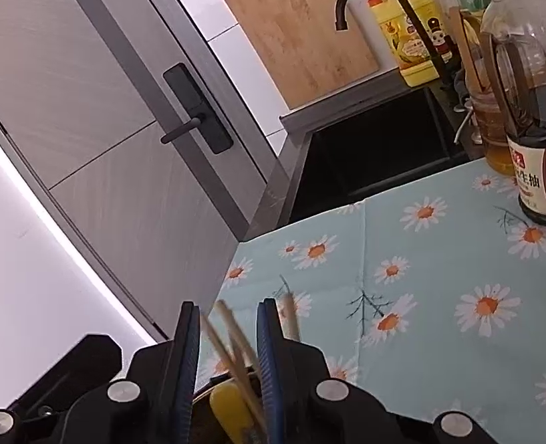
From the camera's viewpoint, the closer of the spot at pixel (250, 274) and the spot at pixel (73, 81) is the spot at pixel (250, 274).
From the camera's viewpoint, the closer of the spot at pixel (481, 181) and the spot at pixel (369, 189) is the spot at pixel (481, 181).
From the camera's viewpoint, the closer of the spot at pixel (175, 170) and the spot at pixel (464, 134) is the spot at pixel (464, 134).
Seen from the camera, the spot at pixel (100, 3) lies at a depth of 96.6 centimetres.
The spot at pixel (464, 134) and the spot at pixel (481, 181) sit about 14.4 centimetres from each other.
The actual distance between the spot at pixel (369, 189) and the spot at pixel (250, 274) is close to 50.6 centimetres.
